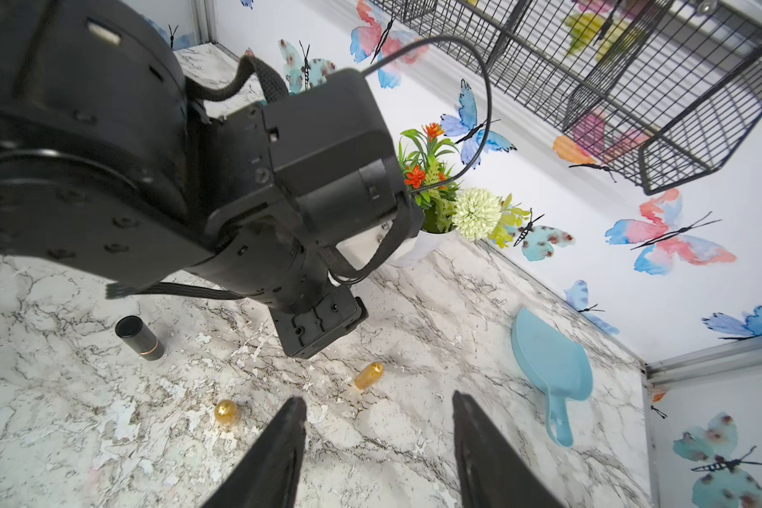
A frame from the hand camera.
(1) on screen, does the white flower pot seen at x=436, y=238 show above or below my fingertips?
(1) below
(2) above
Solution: 2
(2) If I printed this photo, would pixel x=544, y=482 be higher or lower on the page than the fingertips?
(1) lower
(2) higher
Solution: 1
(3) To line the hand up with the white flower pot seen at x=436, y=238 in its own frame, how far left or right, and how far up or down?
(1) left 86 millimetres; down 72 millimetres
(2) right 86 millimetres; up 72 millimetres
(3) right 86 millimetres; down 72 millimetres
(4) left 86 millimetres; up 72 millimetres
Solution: 3
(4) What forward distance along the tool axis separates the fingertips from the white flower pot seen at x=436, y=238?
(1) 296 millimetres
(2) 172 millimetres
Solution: 1
